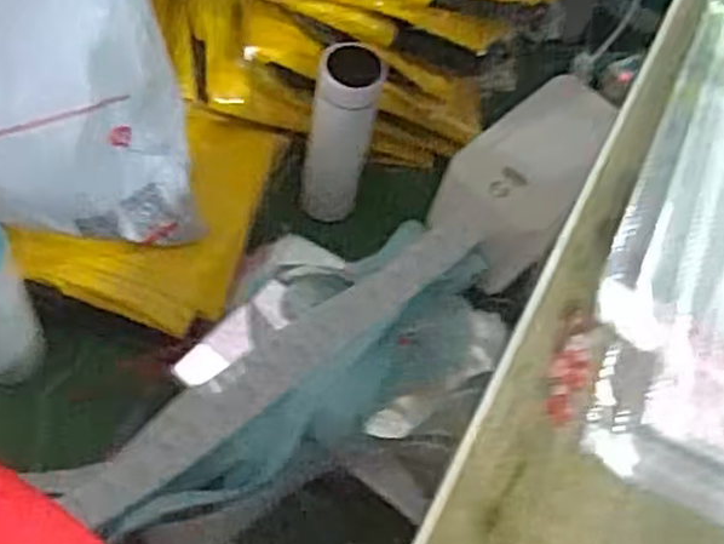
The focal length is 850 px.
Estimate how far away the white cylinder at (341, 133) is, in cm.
91.5
